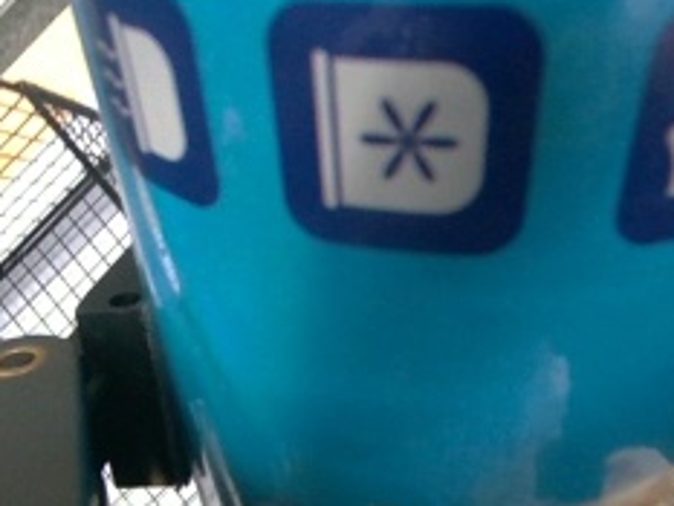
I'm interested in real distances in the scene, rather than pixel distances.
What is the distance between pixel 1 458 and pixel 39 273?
32.9cm

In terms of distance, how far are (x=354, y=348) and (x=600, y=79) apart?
0.089ft

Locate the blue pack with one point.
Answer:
(461, 270)

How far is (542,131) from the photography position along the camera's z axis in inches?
1.53

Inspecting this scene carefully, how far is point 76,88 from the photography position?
1.144 feet

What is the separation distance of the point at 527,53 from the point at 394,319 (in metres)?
0.022

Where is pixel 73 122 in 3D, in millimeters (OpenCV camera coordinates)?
(-142, -70, 350)

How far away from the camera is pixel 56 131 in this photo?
341 mm

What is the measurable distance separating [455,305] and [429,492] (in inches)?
0.88

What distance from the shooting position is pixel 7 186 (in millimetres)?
359

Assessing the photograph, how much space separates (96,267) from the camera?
35.2cm

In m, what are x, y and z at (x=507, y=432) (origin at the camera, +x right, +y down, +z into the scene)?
(0.015, 0.016, 0.054)

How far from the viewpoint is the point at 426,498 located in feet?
0.195

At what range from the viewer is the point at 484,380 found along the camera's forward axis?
0.051m

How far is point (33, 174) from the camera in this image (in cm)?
35.6
